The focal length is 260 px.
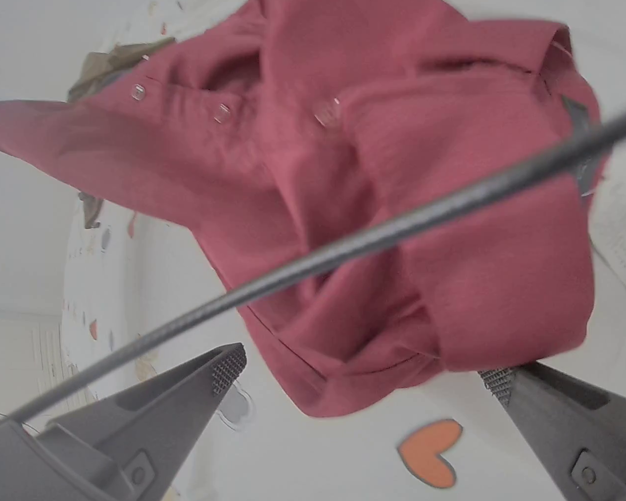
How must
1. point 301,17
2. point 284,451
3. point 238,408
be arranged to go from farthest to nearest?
point 238,408
point 284,451
point 301,17

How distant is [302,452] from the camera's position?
14.5 cm

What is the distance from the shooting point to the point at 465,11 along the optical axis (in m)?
0.111

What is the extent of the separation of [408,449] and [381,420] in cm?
2.1

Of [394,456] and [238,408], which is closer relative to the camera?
[394,456]

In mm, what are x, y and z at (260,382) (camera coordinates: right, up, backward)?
(-38, -89, -168)

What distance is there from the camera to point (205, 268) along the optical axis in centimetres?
21.8

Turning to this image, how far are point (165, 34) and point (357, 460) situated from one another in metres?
0.997

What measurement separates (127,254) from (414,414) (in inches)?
16.08

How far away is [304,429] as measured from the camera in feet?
0.477

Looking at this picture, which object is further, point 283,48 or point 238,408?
point 238,408

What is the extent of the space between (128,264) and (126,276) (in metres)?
0.018

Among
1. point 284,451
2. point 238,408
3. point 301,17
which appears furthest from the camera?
point 238,408

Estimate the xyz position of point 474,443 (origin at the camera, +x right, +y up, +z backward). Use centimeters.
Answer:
(7.1, -9.5, -9.2)

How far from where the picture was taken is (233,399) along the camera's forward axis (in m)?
0.181

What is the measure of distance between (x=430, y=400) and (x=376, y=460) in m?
0.050

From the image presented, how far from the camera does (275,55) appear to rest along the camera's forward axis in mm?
106

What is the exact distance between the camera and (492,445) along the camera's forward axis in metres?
0.087

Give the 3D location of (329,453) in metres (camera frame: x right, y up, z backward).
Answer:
(0.005, -0.122, -0.134)

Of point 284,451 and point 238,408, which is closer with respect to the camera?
point 284,451

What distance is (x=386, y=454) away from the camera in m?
0.115

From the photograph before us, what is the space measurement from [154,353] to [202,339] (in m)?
0.109

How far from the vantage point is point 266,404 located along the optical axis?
0.163 meters
